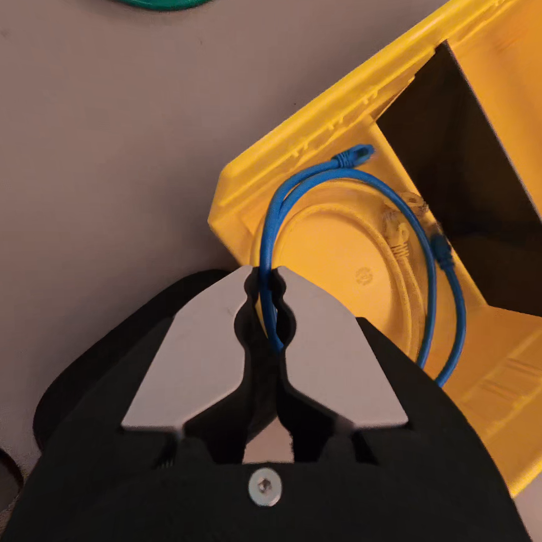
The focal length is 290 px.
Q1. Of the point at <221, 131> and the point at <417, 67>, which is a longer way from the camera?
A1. The point at <221, 131>.

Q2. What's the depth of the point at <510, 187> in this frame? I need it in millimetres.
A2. 172mm.

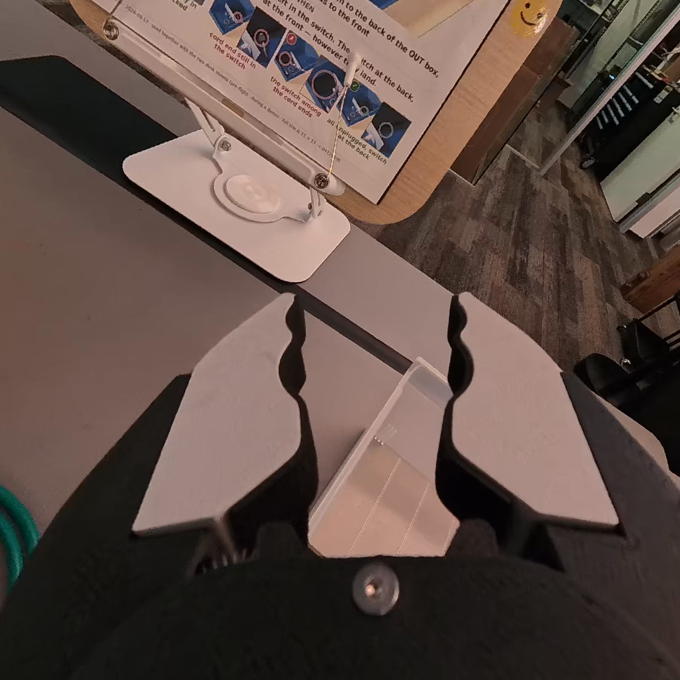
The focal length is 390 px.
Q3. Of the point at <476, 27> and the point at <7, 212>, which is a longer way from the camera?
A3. The point at <7, 212>.

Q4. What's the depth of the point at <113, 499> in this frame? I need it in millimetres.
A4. 71mm.

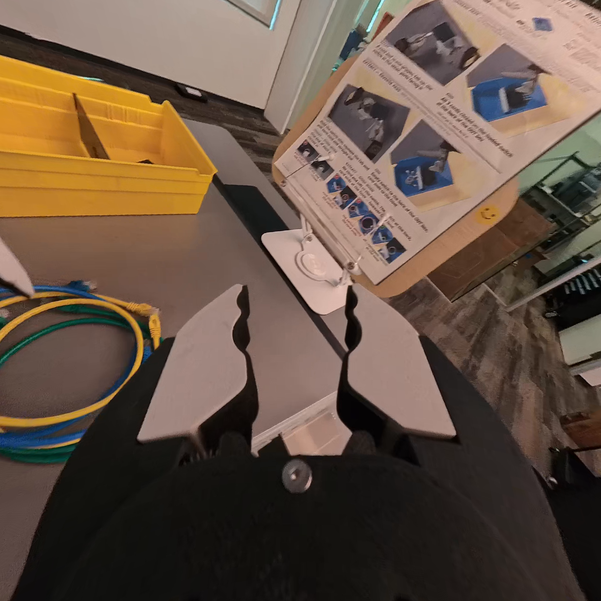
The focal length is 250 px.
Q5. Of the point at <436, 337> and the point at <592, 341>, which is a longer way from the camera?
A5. The point at <592, 341>.

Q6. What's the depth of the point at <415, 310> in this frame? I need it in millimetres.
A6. 2131mm.

